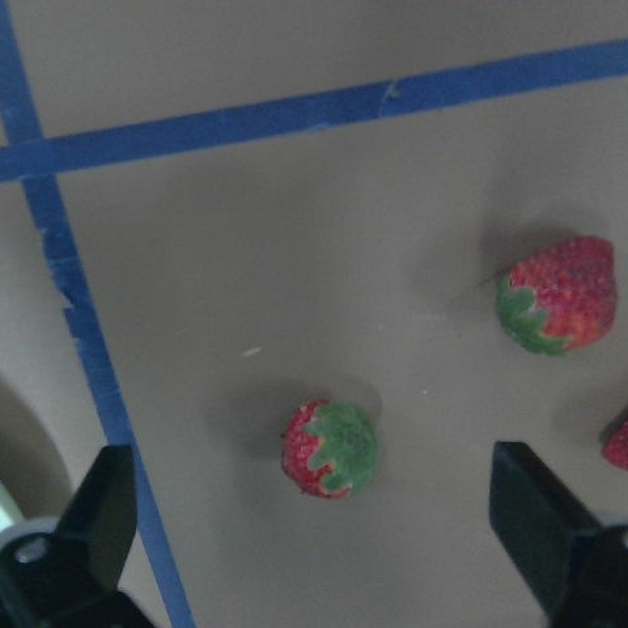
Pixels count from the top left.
(1) how to center the jaws on the strawberry at (x=555, y=297)? left or right, up or down, how much
In cm, please.
Solution: right: 6.8 cm, up: 4.0 cm
(2) Along the approach direction, how far is the strawberry at (x=555, y=297) past the fingertips, in cm?
Solution: 2.1 cm
